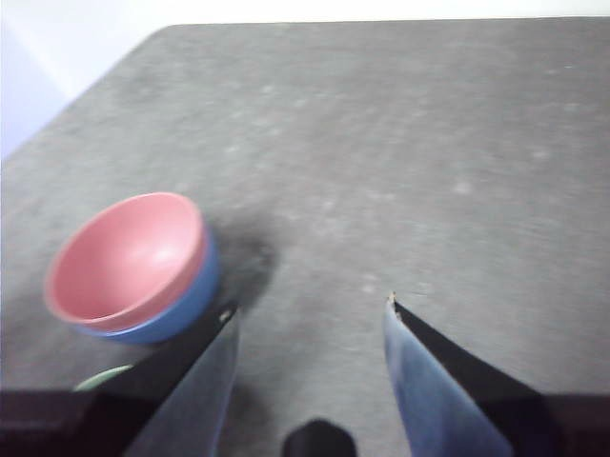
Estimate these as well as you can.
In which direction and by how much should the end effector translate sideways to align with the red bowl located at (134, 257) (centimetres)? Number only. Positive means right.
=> -19.0
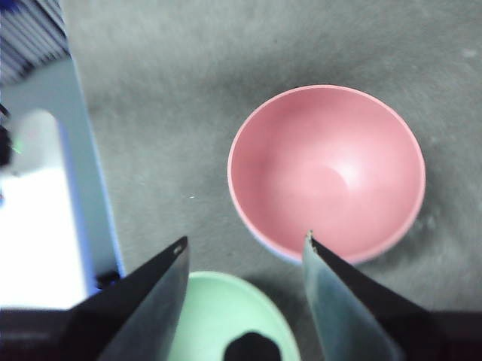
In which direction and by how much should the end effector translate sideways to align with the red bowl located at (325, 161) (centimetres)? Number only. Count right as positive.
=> +8.0
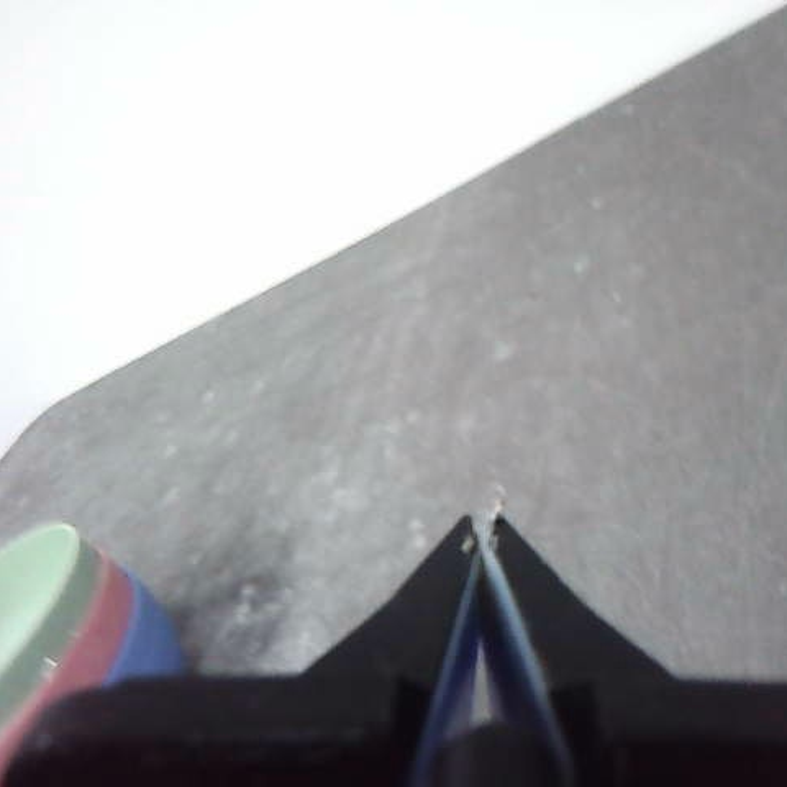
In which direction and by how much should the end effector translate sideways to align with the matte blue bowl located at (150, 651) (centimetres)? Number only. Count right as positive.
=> -16.7
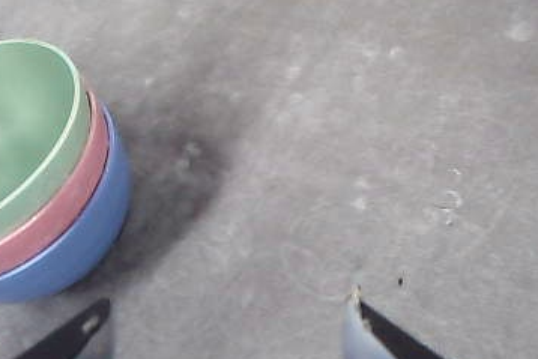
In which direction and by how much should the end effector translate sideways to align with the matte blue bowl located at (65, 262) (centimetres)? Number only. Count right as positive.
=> -9.1
